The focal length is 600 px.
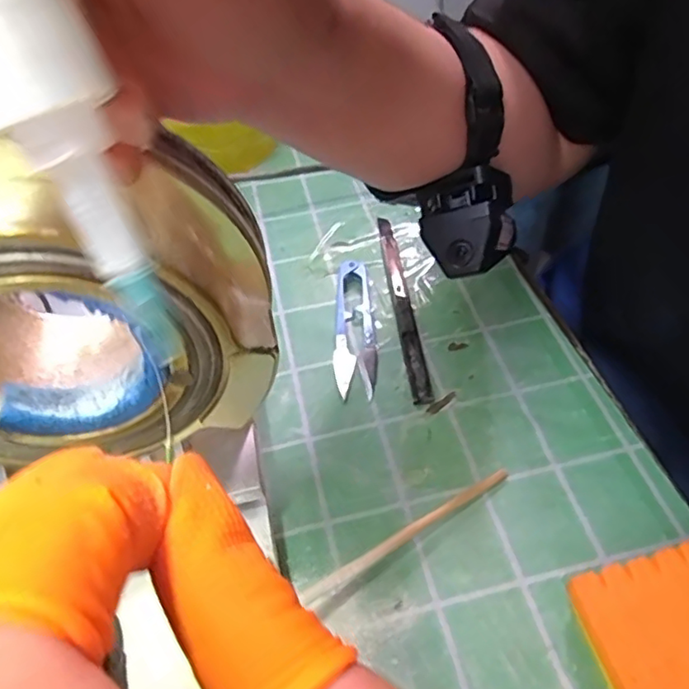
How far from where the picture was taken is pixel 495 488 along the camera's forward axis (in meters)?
0.289

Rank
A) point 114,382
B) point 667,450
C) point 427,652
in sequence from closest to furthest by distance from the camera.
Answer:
1. point 114,382
2. point 427,652
3. point 667,450

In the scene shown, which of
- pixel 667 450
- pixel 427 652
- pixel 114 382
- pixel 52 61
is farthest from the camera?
pixel 667 450

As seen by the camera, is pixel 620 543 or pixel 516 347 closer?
pixel 620 543

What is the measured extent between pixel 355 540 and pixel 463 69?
0.701 ft

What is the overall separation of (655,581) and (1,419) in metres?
0.237

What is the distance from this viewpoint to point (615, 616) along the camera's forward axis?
222 millimetres

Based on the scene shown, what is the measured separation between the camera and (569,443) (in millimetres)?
302

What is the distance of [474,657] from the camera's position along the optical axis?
0.794 feet

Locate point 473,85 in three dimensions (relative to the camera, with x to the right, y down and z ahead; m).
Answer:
(0.055, -0.111, 0.254)

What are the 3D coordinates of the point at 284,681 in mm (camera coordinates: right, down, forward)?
(-9, 51, 90)

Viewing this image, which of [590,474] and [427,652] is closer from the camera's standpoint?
[427,652]

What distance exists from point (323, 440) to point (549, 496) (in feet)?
0.378

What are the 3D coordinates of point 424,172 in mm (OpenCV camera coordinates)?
(36, -77, 266)

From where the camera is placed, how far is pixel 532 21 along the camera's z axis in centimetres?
27.3

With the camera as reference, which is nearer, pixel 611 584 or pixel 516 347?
pixel 611 584

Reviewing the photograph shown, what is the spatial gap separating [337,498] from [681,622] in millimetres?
150

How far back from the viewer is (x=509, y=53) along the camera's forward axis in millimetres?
294

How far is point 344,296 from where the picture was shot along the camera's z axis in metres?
0.381

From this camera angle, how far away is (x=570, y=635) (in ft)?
0.799

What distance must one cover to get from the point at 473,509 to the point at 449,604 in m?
0.045

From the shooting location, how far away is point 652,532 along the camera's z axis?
270 mm

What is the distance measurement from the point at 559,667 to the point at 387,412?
0.459 feet
